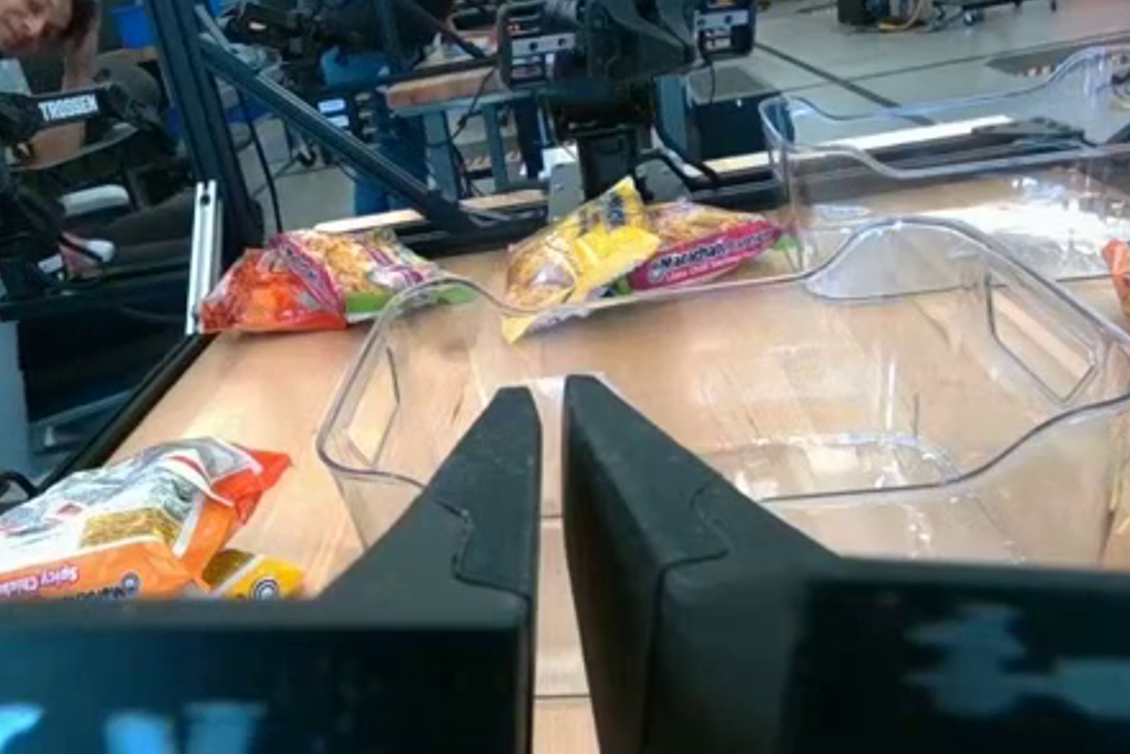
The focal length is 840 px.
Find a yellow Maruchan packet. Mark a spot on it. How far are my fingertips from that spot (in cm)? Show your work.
Where the fingertips would meet: pixel (533, 431), depth ≈ 10.9 cm
Yellow Maruchan packet: pixel (590, 250), depth ≈ 55.7 cm
Forward = object depth - fingertip depth = 55.7 - 10.9 = 44.8 cm
Right of the fingertips ≈ 8.2 cm
Down from the fingertips ≈ -4.5 cm
Straight-line distance = sqrt(forward^2 + right^2 + down^2) = sqrt(44.8^2 + 8.2^2 + (-4.5)^2) = 45.8 cm
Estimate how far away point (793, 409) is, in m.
0.431
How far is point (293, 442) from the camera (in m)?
0.502
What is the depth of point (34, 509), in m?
0.350
